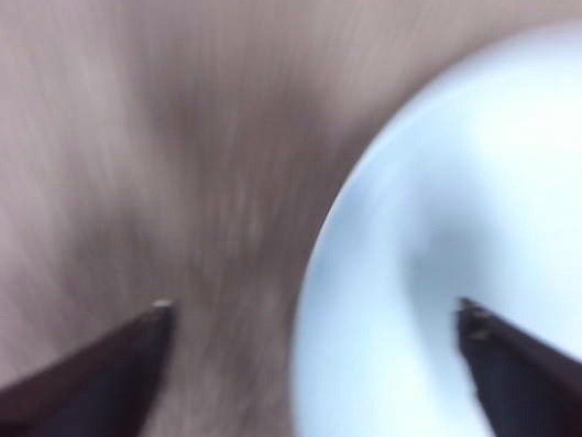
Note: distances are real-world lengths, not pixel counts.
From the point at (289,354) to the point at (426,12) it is 14.8 cm.
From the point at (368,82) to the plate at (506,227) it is 7.8 cm.
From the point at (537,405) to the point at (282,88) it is 14.8 cm.
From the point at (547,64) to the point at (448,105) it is 4.0 cm.
